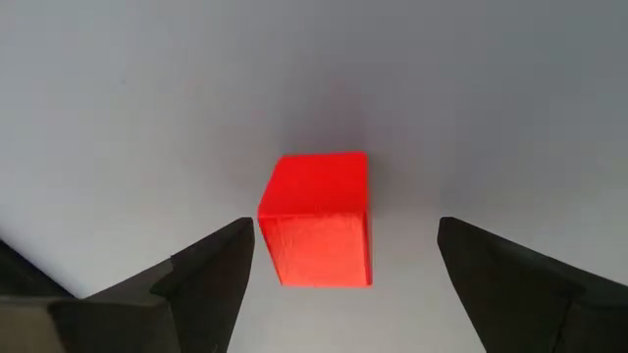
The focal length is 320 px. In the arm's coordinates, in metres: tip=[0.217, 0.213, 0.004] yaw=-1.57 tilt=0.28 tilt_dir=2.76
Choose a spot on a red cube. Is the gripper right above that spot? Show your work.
Red cube: pixel (317, 219)
Where the gripper would land: (346, 234)
Error right in the picture ≈ -0.008 m
Error up in the picture ≈ 0.022 m
Picture right, in the arm's axes = (cos(yaw), sin(yaw)) = (cos(-1.57), sin(-1.57)) = (0.001, -1.000)
Picture up, in the arm's axes = (-sin(yaw), cos(yaw)) = (1.000, 0.001)
Move = error right × picture right + error up × picture up = -0.008 × (0.001, -1.000) + 0.022 × (1.000, 0.001) = (0.022, 0.008) m
Target = tip + move = (0.217, 0.213) + (0.022, 0.008) = (0.239, 0.221) m
Length of the move = √(0.022² + 0.008²) = 0.023 m
Lined up (within 0.02 m)? 0.023 ≥ 0.02, so no
